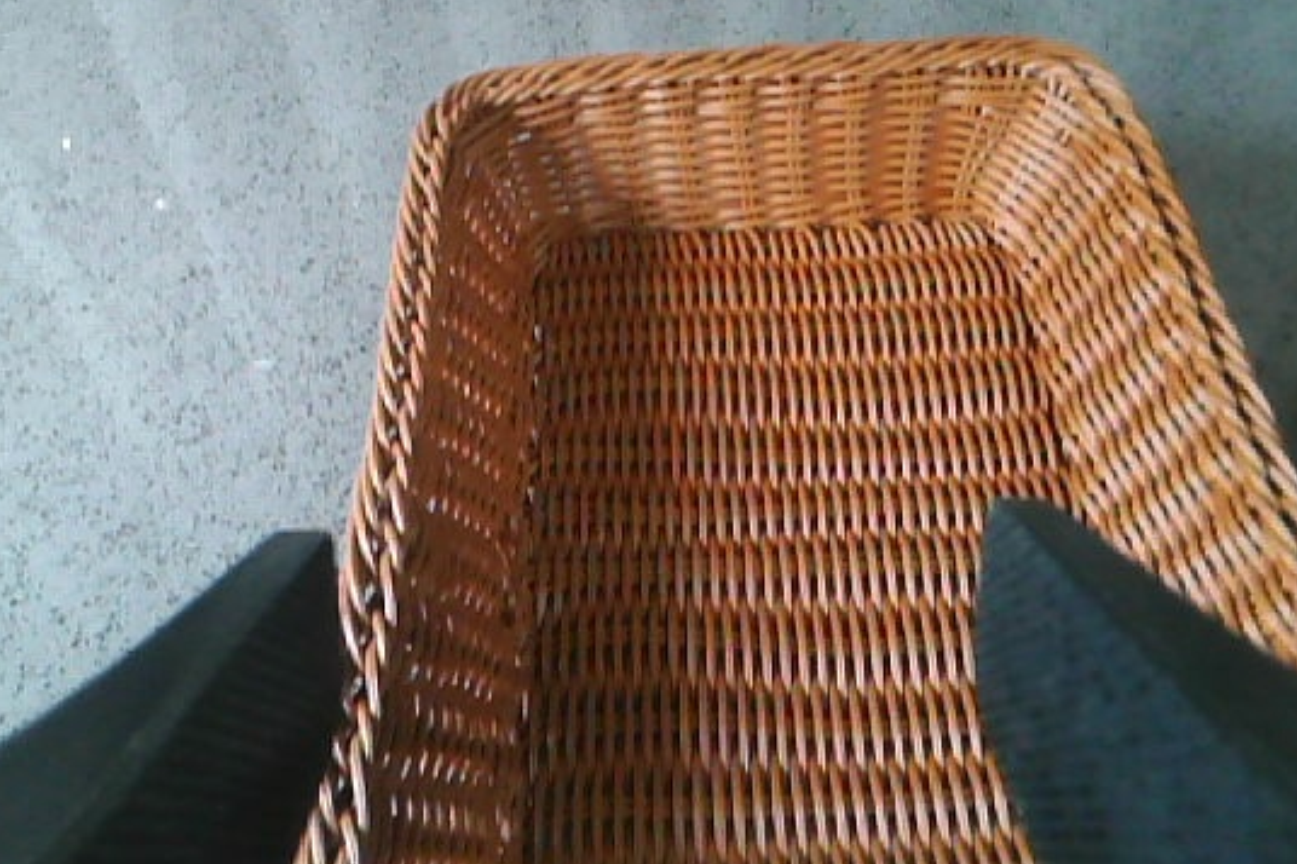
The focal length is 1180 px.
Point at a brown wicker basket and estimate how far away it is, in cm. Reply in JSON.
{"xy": [739, 315], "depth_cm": 41.9}
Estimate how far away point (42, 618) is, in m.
0.365
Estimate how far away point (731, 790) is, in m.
0.318
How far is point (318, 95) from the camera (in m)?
0.523
